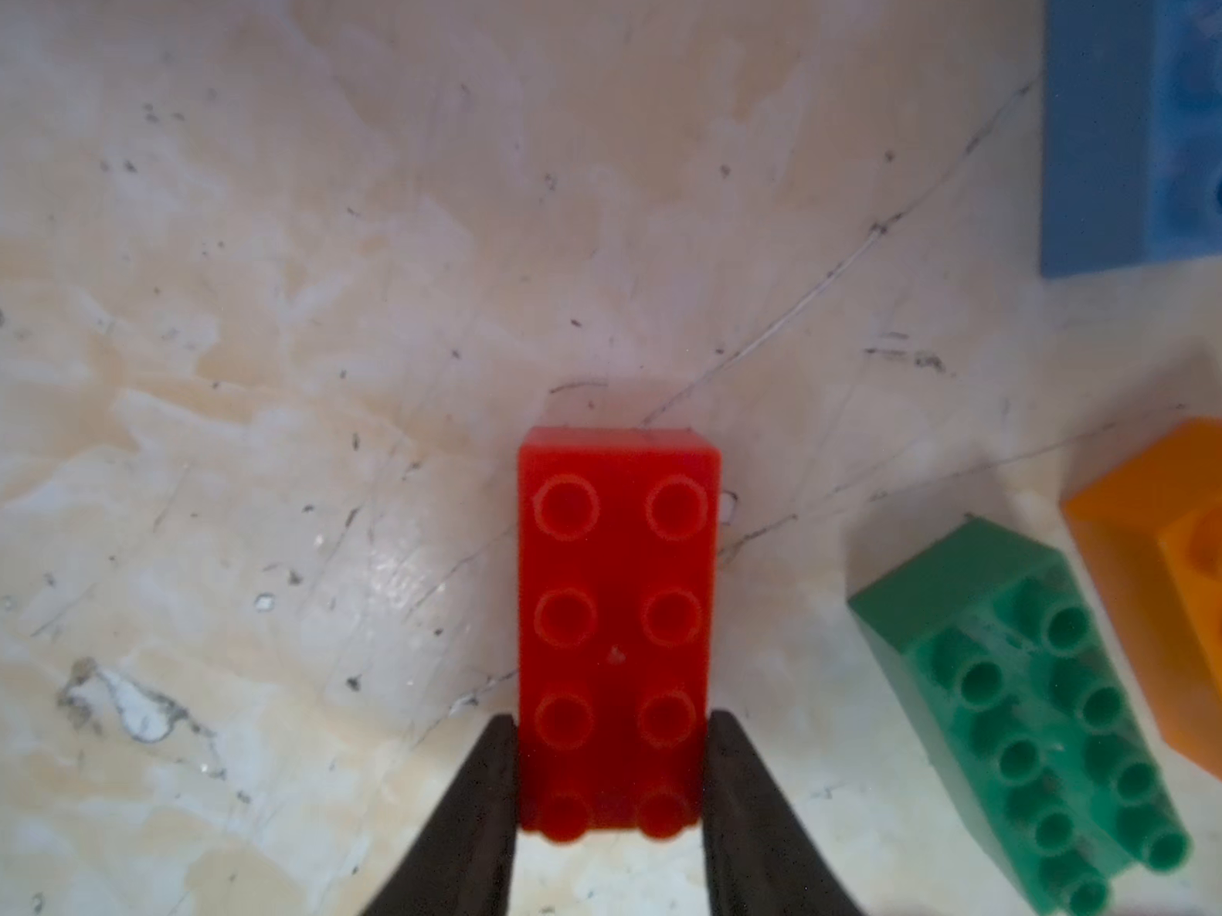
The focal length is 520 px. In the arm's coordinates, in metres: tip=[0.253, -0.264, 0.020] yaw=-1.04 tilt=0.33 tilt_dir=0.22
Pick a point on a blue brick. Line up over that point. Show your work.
Blue brick: pixel (1193, 80)
Where the gripper would land: (605, 741)
Gap right in the picture ≈ 0.085 m
Gap up in the picture ≈ 0.102 m
Picture right, in the arm's axes = (cos(yaw), sin(yaw)) = (cos(-1.04), sin(-1.04)) = (0.506, -0.862)
Picture up, in the arm's axes = (-sin(yaw), cos(yaw)) = (0.862, 0.506)
Move = gap right × picture right + gap up × picture up = 0.085 × (0.506, -0.862) + 0.102 × (0.862, 0.506) = (0.131, -0.022) m
New position = tip + move = (0.253, -0.264) + (0.131, -0.022) = (0.384, -0.286) m
Distance to move = √(0.131² + (-0.022)²) = 0.133 m
Already lined up (within 0.02 m)? 0.133 ≥ 0.02, so no
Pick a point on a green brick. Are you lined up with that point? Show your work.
Green brick: pixel (981, 631)
Where the gripper would land: (605, 741)
Gap right in the picture ≈ 0.063 m
Gap up in the picture ≈ 0.022 m
Picture right, in the arm's axes = (cos(yaw), sin(yaw)) = (cos(-1.04), sin(-1.04)) = (0.506, -0.862)
Picture up, in the arm's axes = (-sin(yaw), cos(yaw)) = (0.862, 0.506)
Move = gap right × picture right + gap up × picture up = 0.063 × (0.506, -0.862) + 0.022 × (0.862, 0.506) = (0.051, -0.043) m
New position = tip + move = (0.253, -0.264) + (0.051, -0.043) = (0.304, -0.307) m
Distance to move = √(0.051² + (-0.043)²) = 0.067 m
Lined up (within 0.02 m)? 0.067 ≥ 0.02, so no
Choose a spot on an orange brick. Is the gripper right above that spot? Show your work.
Orange brick: pixel (1208, 527)
Where the gripper would land: (605, 741)
Gap right in the picture ≈ 0.103 m
Gap up in the picture ≈ 0.037 m
Picture right, in the arm's axes = (cos(yaw), sin(yaw)) = (cos(-1.04), sin(-1.04)) = (0.506, -0.862)
Picture up, in the arm's axes = (-sin(yaw), cos(yaw)) = (0.862, 0.506)
Move = gap right × picture right + gap up × picture up = 0.103 × (0.506, -0.862) + 0.037 × (0.862, 0.506) = (0.084, -0.070) m
New position = tip + move = (0.253, -0.264) + (0.084, -0.070) = (0.337, -0.334) m
Distance to move = √(0.084² + (-0.070)²) = 0.109 m
Lined up (within 0.02 m)? 0.109 ≥ 0.02, so no
